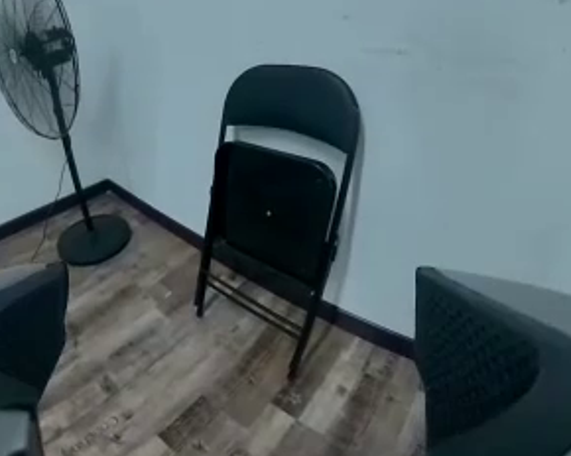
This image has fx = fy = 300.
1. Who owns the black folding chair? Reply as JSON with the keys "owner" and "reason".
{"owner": null, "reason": "The photo doesn't show who owns the chair."}
2. Is the chair at (280, 205) more distant from the camera than 50 in? Return JSON.
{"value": false}
3. Find the real distance, not the image one, between the point at (97, 270) and the point at (4, 187). I need it in inches. Return JSON.
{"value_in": 29.7}
4. What's the spatial distance between the point at (292, 234) and the chair at (280, 205), in inches? Return JSON.
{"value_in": 3.9}
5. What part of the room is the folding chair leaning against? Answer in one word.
Wall
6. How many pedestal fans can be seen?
There is one pedestal fan.
